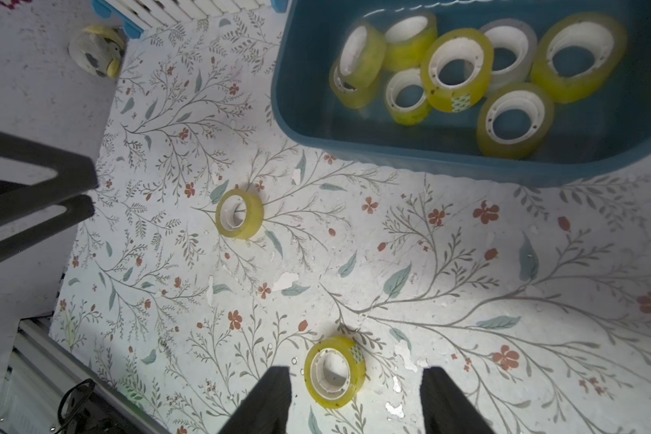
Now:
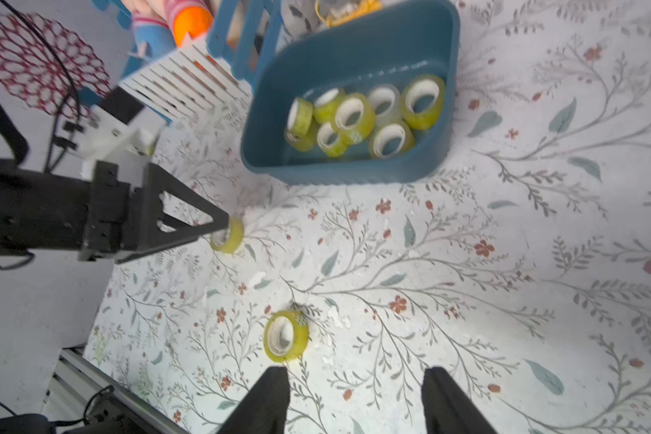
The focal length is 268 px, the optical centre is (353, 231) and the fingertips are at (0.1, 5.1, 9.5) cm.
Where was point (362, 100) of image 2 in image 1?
[482, 45]
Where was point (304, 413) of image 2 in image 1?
out of view
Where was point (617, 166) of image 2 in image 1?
out of view
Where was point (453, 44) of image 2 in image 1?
out of view
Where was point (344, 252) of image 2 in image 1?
[420, 269]
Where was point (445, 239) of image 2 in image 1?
[589, 280]
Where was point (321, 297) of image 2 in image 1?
[383, 324]
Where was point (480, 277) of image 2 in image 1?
[643, 345]
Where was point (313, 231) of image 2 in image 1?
[371, 230]
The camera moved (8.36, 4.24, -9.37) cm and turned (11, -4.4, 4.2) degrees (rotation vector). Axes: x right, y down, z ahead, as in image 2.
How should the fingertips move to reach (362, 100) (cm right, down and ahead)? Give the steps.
Same point in image 1: (482, 45)
Lens distortion: small
With the camera's turn undone = (482, 45) rotated by (-11, 4.4, -4.2) degrees = (481, 99)
Disparity in x = 481 − 362 = 119 px
Pixels from centre = 481 − 353 = 128 px
Depth = (focal length × move right − pixels from centre × move ahead) / disparity = (268 × 8.36 − 128 × (-9.37)) / 119 = (2240.48 − (-1199.36)) / 119 = 3439.84 / 119 = 28.9 cm
Right of the camera ≈ 1.0 cm
Down from the camera ≈ -13.1 cm
Offset = (right, down, depth) − fingertips = (1.0, -13.1, 28.9) − (0.1, 5.1, 9.5) = (0.9, -18.2, 19.4) cm
Between the fingers? no
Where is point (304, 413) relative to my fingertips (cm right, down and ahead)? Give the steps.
Same point in image 1: out of view, so can't triangulate
Estimated depth ≈ 26.8 cm
Right of the camera ≈ -5.0 cm
Down from the camera ≈ 17.0 cm
Offset = (right, down, depth) − fingertips = (-5.0, 17.0, 26.8) − (0.1, 5.1, 9.5) = (-5.1, 11.9, 17.3) cm
Between the fingers? no
